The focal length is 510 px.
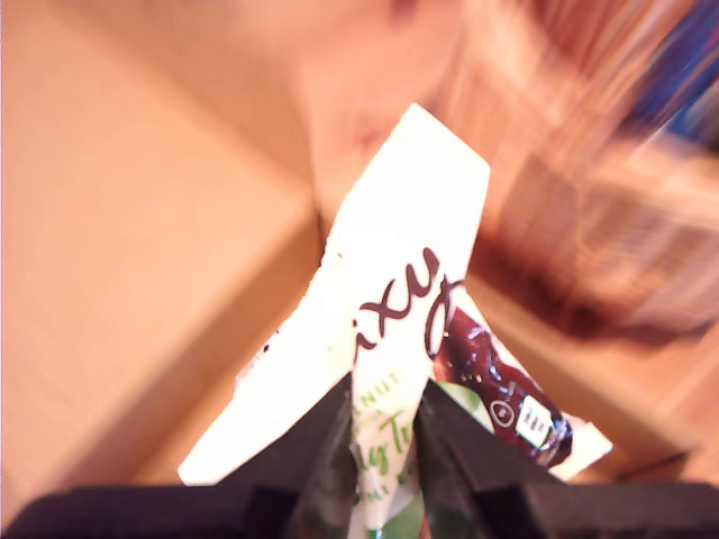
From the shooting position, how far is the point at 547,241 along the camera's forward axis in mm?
260

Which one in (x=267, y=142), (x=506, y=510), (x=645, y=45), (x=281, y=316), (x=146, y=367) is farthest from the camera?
(x=281, y=316)

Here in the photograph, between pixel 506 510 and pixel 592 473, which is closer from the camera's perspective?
pixel 506 510

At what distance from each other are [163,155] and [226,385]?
0.401 feet

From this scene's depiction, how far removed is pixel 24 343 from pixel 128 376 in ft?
0.15

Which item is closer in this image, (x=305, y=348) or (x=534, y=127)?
(x=305, y=348)

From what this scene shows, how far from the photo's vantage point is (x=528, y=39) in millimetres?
211

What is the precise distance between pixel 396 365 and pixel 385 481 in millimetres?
24

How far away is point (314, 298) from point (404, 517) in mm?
54

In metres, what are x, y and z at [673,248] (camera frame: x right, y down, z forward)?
(0.129, -0.011, 0.215)

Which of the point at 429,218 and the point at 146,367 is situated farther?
the point at 146,367

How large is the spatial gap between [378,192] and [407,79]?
10.93 inches

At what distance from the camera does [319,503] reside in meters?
0.09

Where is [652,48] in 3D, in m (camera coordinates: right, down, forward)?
(0.098, -0.078, 0.175)

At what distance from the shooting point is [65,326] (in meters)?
0.21

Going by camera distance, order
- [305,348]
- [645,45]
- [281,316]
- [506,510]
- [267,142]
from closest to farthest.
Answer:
1. [506,510]
2. [305,348]
3. [645,45]
4. [267,142]
5. [281,316]

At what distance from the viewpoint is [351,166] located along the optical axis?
338 mm

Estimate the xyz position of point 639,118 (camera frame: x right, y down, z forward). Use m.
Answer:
(0.102, -0.059, 0.191)

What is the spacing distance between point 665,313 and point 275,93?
0.22m

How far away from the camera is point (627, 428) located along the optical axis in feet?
0.73

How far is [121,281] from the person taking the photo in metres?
0.22

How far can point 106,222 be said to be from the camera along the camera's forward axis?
232 millimetres

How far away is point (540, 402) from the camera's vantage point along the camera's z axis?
0.438 feet
